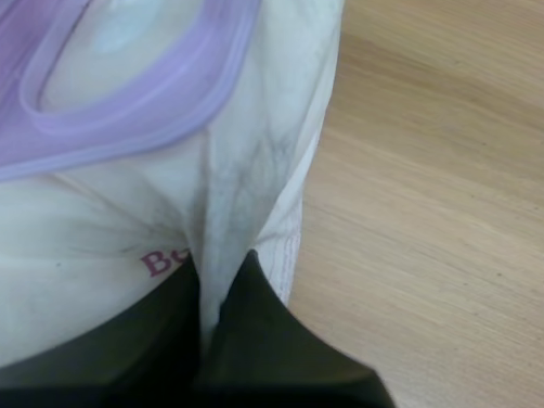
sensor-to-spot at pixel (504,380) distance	15.6cm.
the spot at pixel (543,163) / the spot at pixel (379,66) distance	9.4cm.
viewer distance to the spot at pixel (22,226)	15.0cm.
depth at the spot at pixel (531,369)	15.9cm.
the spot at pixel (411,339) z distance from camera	15.7cm.
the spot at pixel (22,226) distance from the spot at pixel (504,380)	18.4cm.
